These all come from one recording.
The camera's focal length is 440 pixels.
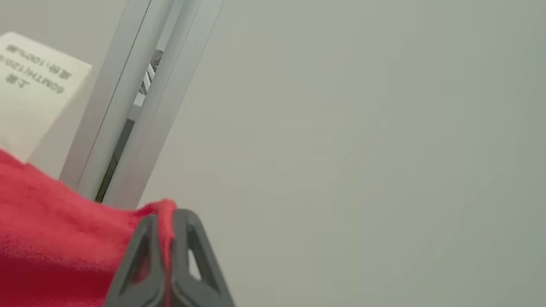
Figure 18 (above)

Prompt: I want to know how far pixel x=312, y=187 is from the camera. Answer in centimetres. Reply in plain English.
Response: 38.3 centimetres from the camera.

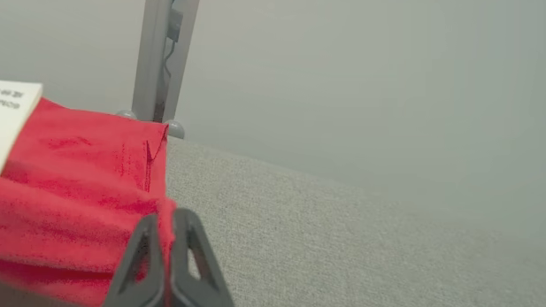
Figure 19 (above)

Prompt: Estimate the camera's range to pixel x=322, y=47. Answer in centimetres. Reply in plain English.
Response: It's about 60.9 centimetres away.

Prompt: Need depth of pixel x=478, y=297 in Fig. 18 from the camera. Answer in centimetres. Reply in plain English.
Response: Close to 38.5 centimetres.

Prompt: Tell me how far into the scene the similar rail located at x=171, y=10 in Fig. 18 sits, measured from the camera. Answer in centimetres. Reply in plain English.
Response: I'd say 35.4 centimetres.

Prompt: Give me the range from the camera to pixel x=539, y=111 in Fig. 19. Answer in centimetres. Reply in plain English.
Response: It's 63.6 centimetres away.

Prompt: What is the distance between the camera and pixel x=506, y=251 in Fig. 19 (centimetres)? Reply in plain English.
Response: Roughly 38.3 centimetres.

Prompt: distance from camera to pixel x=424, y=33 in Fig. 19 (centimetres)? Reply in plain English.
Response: That's 59.7 centimetres.

